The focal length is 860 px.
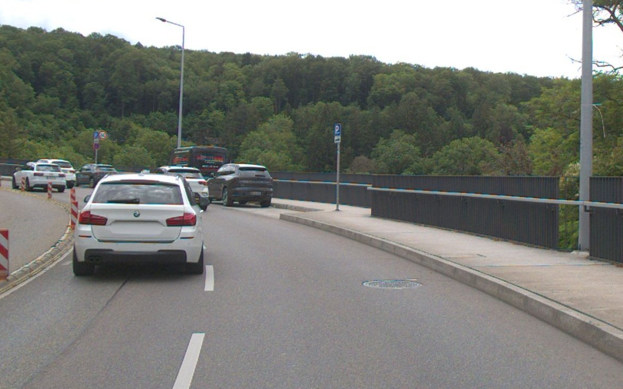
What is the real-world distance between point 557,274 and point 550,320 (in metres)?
2.72

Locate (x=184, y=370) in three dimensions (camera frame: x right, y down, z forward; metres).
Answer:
(-0.99, 1.31, 6.90)

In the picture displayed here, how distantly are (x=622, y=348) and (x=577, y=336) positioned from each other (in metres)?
0.98

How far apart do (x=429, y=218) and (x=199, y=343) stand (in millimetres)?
15843

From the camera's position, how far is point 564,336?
8.21 m

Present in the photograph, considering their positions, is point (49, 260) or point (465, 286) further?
point (49, 260)

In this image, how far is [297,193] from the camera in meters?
42.6

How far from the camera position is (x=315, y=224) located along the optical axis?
24.5m

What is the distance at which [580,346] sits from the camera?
7.71 m

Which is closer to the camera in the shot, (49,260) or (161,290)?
(161,290)

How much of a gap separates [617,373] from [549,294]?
3200 millimetres

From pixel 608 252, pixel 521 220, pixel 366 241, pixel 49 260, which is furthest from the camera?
pixel 366 241

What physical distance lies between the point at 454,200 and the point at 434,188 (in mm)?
1544

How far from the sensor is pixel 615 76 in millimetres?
25984

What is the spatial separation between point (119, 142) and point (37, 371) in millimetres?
55101

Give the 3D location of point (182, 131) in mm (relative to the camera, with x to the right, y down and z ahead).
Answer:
(-8354, -3882, 56989)

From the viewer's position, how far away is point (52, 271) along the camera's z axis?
13.5m

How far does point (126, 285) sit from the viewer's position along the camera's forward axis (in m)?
12.0

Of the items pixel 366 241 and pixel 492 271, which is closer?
pixel 492 271

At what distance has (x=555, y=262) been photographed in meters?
13.1

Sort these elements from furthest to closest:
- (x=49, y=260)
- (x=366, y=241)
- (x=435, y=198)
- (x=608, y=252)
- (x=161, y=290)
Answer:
(x=435, y=198)
(x=366, y=241)
(x=49, y=260)
(x=608, y=252)
(x=161, y=290)

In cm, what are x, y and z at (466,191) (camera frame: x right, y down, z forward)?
(374, -7, 2060)

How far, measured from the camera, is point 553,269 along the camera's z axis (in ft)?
40.0
